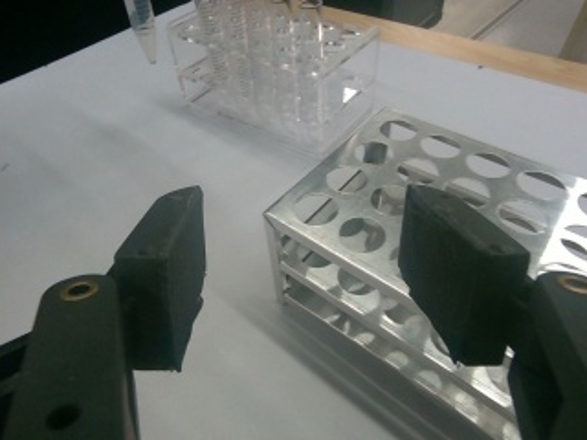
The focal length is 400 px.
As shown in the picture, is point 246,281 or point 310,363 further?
point 246,281

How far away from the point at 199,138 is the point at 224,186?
68 mm

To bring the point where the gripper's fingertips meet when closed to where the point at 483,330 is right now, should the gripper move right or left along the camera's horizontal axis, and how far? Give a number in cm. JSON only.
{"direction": "right", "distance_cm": 3.4}

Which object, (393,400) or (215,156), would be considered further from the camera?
(215,156)

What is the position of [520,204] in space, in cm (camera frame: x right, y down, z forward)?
(9.4, -0.6, 17.0)

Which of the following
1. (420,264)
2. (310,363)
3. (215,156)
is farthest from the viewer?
(215,156)

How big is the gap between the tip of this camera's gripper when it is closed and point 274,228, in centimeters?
6.8

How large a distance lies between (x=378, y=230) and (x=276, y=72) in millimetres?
168

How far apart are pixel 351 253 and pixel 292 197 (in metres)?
0.040

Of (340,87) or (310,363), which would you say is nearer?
(310,363)

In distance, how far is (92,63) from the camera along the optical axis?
44.4 cm

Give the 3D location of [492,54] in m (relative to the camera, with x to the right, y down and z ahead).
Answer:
(0.223, -0.186, 0.455)

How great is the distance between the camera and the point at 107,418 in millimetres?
46

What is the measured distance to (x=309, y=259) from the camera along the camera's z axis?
190mm

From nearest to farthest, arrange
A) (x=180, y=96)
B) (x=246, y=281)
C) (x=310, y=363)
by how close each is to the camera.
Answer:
(x=310, y=363) < (x=246, y=281) < (x=180, y=96)

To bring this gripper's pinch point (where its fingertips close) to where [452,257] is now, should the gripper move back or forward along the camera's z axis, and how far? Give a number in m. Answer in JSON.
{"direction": "back", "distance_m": 0.029}

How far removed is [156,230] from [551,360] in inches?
2.87

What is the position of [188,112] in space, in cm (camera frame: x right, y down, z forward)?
(-9.8, -10.0, 36.5)

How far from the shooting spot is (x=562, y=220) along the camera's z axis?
163 mm

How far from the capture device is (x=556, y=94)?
0.357 m

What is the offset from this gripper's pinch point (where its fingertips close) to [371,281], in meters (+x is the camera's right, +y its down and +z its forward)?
(0.026, 0.017, 0.041)

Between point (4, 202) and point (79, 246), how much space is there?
8.9 centimetres

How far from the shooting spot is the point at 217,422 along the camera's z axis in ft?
0.605

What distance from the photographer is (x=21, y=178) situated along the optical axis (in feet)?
1.019

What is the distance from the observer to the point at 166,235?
0.255 ft

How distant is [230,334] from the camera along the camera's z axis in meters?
0.214

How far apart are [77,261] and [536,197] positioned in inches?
10.22
